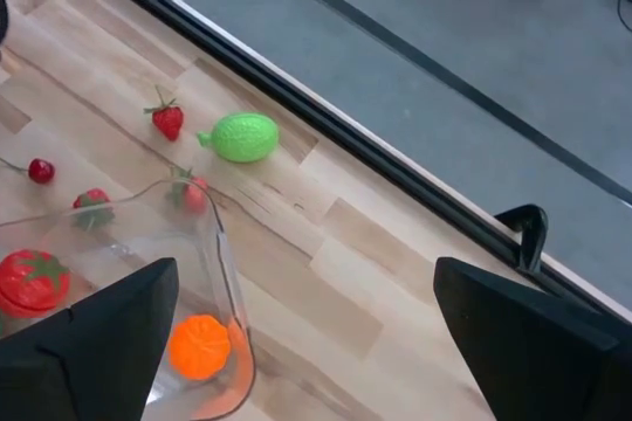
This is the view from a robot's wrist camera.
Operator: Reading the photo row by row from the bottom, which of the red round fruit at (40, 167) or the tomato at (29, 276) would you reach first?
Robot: the tomato
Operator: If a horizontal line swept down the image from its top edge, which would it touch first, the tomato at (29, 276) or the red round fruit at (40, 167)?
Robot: the red round fruit
